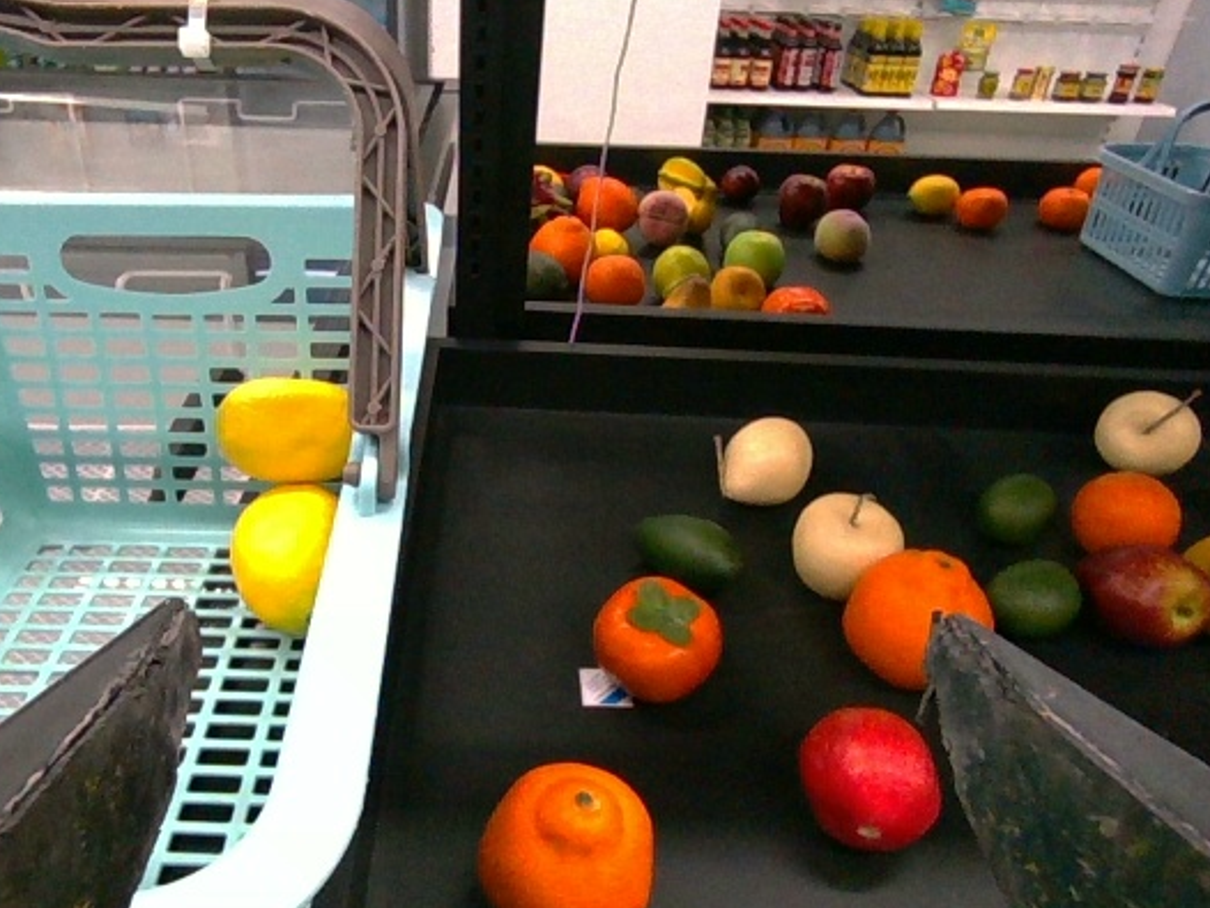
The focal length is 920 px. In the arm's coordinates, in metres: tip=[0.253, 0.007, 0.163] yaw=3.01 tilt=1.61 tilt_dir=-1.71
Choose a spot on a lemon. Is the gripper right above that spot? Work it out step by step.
Lemon: pixel (279, 539)
Going straight down, the gripper lands: below the picture
Gap right in the picture: about -0.094 m
Gap up in the picture: about 0.275 m
Picture right, in the arm's axes = (cos(yaw), sin(yaw)) = (cos(3.01), sin(3.01)) = (-0.991, 0.131)
Picture up, in the arm's axes = (-sin(yaw), cos(yaw)) = (-0.131, -0.991)
Move = gap right * picture right + gap up * picture up = -0.094 * (-0.991, 0.131) + 0.275 * (-0.131, -0.991) = (0.057, -0.285) m
Target = tip + move = (0.253, 0.007) + (0.057, -0.285) = (0.310, -0.278) m
Distance to move = sqrt(0.057^2 + (-0.285)^2) = 0.291 m
Lined up (within 0.02 m)? 0.291 >= 0.02, so no
